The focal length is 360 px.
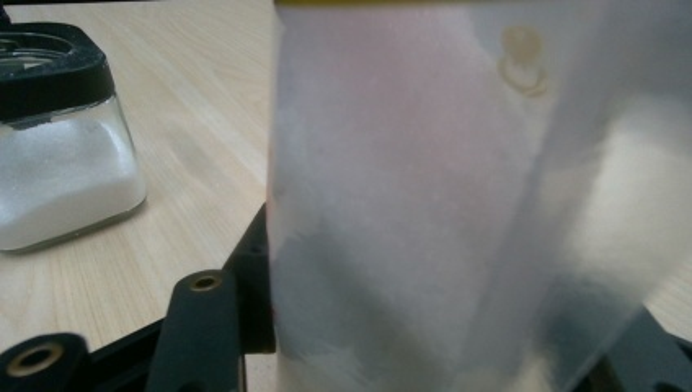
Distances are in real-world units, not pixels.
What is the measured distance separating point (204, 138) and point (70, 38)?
109 millimetres

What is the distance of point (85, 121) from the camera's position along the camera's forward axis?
15.1 cm

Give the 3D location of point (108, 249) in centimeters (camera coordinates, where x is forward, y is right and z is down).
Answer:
(17.8, -12.0, 2.7)

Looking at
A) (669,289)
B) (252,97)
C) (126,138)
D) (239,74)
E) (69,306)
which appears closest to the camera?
(69,306)

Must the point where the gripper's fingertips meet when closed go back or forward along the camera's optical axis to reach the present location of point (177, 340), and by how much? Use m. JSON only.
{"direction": "back", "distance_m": 0.056}

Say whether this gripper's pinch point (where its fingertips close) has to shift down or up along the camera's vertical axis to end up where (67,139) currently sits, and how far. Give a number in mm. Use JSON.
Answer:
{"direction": "up", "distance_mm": 31}

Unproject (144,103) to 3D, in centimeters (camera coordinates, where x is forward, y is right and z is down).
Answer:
(29.5, -16.8, -7.7)

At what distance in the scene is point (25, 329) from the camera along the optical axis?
144 mm

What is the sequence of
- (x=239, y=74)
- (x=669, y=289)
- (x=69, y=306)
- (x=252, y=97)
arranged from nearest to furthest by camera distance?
(x=69, y=306) < (x=669, y=289) < (x=252, y=97) < (x=239, y=74)

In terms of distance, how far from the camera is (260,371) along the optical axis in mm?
133

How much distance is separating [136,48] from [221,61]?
94 millimetres

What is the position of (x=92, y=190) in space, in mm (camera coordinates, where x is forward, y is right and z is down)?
(173, -124, -3)

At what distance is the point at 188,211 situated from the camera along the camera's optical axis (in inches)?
8.08

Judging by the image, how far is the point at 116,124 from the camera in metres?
0.165

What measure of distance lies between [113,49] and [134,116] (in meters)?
0.153

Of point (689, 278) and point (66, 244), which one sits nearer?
point (66, 244)

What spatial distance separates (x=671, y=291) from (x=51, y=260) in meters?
0.330

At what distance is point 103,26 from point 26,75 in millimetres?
367

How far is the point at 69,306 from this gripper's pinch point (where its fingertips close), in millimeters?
142

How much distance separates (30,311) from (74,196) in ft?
0.171

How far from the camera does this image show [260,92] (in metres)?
0.334

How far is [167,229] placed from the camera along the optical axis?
0.193m

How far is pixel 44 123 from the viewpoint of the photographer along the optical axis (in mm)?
142

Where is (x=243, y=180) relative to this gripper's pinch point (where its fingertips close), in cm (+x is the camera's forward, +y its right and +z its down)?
(12.0, -7.5, -1.7)

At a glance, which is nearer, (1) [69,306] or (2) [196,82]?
(1) [69,306]

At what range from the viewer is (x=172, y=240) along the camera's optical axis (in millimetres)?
187

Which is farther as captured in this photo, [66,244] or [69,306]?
[66,244]
